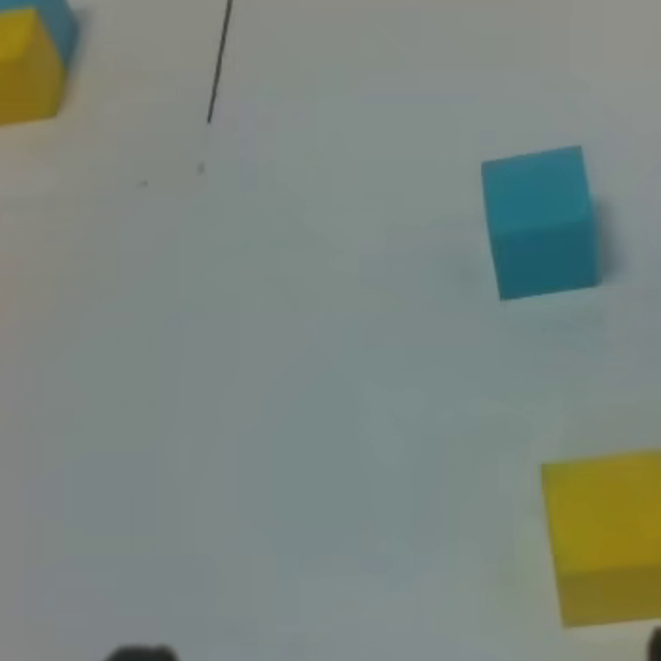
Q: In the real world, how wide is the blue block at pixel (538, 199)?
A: 3.8 cm, roughly.
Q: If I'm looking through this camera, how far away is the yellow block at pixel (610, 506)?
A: Depth: 36.0 cm.
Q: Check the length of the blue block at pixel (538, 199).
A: Looks like 5.5 cm.
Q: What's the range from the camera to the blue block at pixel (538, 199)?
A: I'd estimate 43.7 cm.
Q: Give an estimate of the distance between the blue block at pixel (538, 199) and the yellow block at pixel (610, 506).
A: I'd say 13.5 cm.
